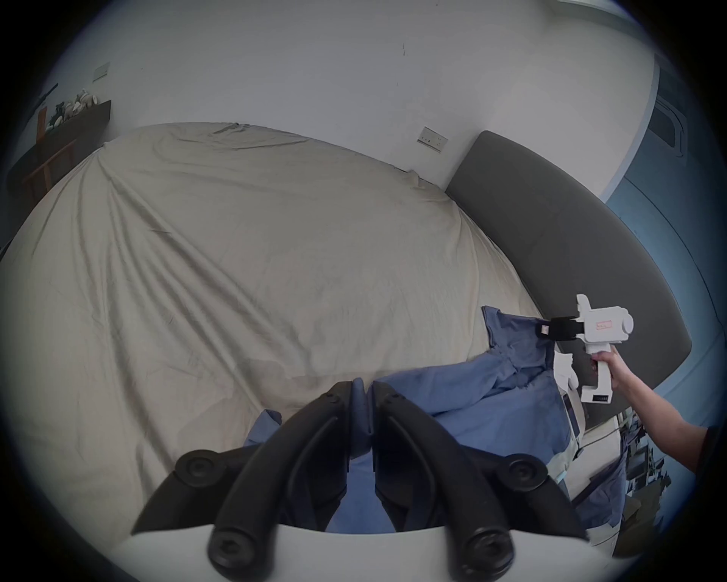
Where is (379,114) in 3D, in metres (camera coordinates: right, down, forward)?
(0.083, -0.924, 0.876)

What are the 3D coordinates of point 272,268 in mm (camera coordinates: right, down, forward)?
(-137, -34, 303)

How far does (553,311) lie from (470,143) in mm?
1091

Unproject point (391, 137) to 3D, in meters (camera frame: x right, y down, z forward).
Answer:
(0.154, -0.853, 0.989)

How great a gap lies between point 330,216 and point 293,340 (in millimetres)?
314

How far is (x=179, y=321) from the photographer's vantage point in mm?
193

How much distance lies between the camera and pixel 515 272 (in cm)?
78.0

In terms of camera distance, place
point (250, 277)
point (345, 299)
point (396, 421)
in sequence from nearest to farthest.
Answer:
point (396, 421) < point (250, 277) < point (345, 299)

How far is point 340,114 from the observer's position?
2.781 ft

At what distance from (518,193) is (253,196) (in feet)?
3.461

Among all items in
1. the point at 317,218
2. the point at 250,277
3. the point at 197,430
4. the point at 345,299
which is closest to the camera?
the point at 197,430

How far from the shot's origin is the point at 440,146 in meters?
1.051

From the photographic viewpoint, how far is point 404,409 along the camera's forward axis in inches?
3.17

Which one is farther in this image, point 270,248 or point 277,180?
point 277,180

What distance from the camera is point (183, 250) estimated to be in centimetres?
24.9

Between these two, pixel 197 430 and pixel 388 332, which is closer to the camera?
pixel 197 430

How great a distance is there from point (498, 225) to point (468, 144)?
0.625 m

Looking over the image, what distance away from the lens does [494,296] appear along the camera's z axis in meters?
0.547

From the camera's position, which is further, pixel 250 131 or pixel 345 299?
pixel 250 131

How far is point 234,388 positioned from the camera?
0.182 meters

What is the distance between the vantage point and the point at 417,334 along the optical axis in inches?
13.18

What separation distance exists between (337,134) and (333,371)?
1154 millimetres

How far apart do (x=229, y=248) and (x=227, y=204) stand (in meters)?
0.141
